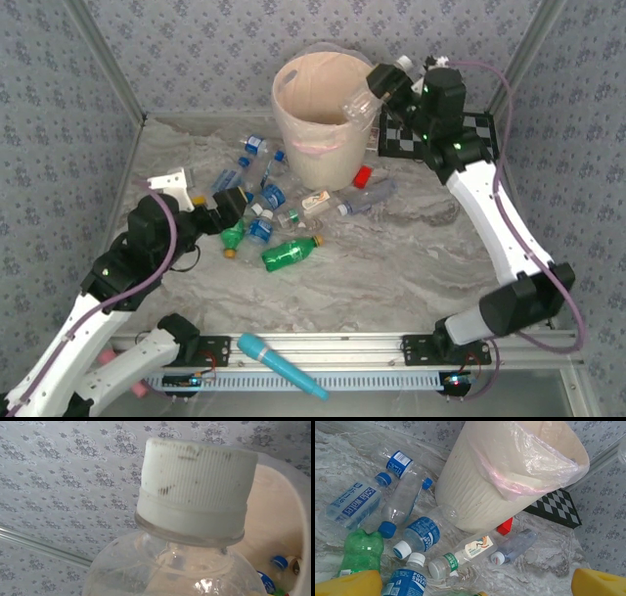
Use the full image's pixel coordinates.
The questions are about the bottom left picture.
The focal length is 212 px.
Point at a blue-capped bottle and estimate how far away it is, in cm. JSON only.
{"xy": [279, 562], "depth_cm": 44.5}
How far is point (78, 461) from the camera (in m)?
0.47
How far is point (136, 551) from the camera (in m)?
0.08
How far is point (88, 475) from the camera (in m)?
0.50
